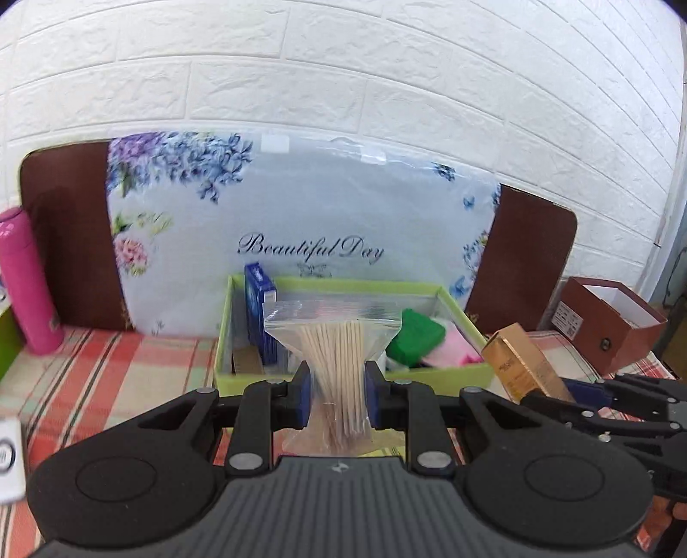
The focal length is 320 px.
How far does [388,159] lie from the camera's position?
13.23 inches

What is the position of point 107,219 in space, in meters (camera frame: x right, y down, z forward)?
(-0.270, -0.084, 0.294)

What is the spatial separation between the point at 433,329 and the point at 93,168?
1.418 ft

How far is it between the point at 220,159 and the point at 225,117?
52 mm

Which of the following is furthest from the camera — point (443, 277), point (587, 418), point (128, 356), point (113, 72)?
point (443, 277)

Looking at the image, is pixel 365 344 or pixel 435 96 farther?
pixel 435 96

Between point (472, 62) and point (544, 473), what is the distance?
0.434m

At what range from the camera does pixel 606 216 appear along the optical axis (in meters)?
0.473

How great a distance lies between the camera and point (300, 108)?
308 millimetres

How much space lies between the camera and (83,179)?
266 mm

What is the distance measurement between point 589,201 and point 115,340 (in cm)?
81.5

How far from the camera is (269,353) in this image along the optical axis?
34.3 centimetres

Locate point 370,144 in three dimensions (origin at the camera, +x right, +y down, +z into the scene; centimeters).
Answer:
(3.6, -16.8, 34.0)

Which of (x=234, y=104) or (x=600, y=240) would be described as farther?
(x=600, y=240)

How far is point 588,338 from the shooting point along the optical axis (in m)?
0.458

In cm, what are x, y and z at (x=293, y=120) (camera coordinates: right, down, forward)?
(-5.0, -18.8, 31.4)

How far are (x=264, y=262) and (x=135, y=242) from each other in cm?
15.9

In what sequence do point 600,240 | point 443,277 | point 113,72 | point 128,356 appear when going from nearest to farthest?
point 113,72 < point 128,356 < point 443,277 < point 600,240

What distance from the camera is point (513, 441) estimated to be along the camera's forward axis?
0.202ft

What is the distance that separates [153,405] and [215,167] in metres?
0.262

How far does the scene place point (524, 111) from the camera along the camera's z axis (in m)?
0.345

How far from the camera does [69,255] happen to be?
30.3cm
